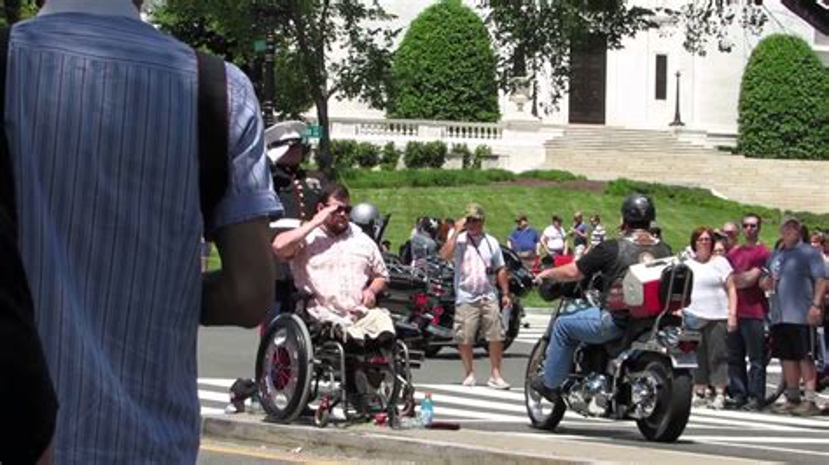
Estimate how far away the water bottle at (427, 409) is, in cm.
1364.8
